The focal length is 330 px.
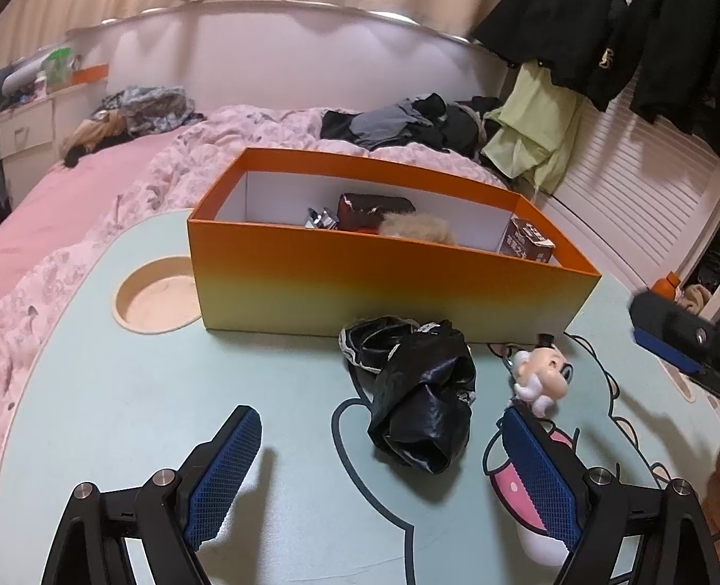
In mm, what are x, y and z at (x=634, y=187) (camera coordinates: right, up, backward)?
(807, 341, -676)

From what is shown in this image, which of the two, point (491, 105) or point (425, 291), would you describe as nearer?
point (425, 291)

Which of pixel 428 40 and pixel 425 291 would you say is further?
pixel 428 40

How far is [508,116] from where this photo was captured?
37.99 inches

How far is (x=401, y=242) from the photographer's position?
143 millimetres

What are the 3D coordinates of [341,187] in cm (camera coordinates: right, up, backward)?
(-1.5, 8.4, -24.9)

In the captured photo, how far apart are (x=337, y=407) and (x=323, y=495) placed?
0.143 ft

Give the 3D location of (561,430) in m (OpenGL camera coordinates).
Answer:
(0.117, -0.079, -0.151)

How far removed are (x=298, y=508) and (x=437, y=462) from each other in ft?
0.186

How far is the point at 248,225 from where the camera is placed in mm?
132

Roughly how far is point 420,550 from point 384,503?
0.025 m

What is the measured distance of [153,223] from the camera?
24.3 cm

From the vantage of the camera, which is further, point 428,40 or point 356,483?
point 428,40

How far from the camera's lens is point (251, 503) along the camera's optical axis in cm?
10.1

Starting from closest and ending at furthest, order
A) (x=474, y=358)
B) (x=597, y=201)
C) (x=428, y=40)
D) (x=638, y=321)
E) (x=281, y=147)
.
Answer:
(x=638, y=321) < (x=474, y=358) < (x=281, y=147) < (x=597, y=201) < (x=428, y=40)

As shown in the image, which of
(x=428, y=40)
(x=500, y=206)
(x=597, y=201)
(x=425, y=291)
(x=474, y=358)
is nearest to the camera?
(x=425, y=291)

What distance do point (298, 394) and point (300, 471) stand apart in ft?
0.128

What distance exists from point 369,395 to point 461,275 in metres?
0.075

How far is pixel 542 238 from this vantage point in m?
0.217

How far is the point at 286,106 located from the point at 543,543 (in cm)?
149.5

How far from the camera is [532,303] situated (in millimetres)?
178

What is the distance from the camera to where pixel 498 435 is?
0.145 metres

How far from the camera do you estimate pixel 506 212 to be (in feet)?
0.896
